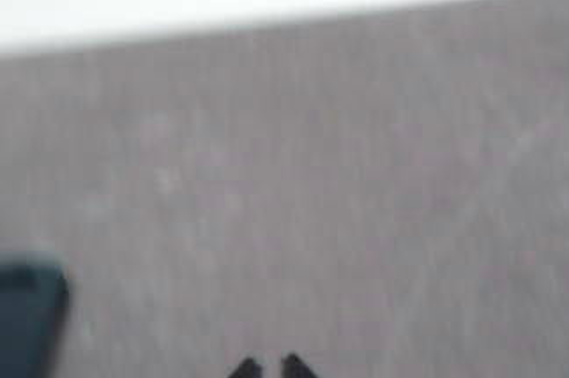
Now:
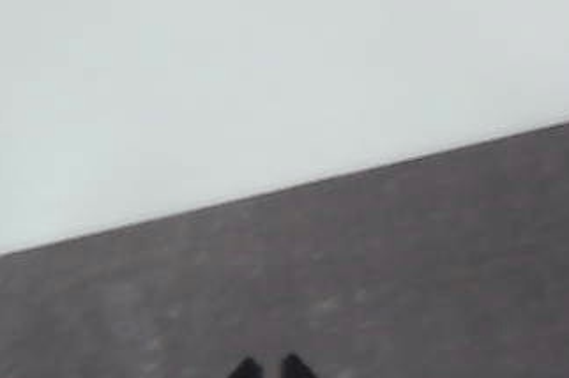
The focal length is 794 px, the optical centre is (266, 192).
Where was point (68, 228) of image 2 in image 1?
out of view
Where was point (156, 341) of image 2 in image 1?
out of view
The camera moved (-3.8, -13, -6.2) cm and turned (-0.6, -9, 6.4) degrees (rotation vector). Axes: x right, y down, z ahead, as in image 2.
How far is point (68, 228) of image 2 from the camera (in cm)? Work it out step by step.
Same point in image 1: out of view, so can't triangulate
Depth ≈ 83.1 cm
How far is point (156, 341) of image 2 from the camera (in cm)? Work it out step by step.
Same point in image 1: out of view, so can't triangulate
Depth ≈ 63.6 cm
